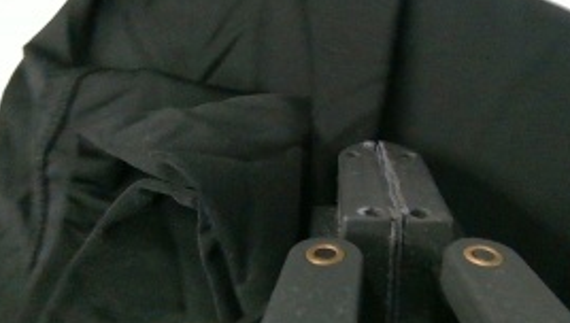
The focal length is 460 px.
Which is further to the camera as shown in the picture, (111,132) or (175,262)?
(111,132)

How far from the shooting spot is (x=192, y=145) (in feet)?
0.41

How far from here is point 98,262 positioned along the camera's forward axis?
0.14 m

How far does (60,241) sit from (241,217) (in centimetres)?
9.0

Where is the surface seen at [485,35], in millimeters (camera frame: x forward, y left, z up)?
(91, -41, 26)

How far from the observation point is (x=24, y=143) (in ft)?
0.62

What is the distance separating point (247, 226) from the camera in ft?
0.34

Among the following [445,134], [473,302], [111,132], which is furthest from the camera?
[111,132]

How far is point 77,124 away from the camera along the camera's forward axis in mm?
173

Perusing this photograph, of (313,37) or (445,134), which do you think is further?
(313,37)

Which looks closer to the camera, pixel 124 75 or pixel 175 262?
pixel 175 262

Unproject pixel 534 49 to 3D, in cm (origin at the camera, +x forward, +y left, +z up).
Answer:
(8.8, -5.1, 2.3)

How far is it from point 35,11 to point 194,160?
0.693 feet

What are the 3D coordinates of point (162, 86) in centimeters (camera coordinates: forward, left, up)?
(16.0, 4.1, 2.6)

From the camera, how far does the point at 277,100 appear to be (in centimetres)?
12.4

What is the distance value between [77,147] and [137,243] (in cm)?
5.2

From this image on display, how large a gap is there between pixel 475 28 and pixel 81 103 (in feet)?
0.46

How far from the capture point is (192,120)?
0.13 meters

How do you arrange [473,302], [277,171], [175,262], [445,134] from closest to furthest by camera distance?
[473,302], [445,134], [277,171], [175,262]

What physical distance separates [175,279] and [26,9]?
0.22 m

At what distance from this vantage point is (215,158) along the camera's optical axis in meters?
0.12

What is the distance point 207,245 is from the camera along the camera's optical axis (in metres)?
0.11
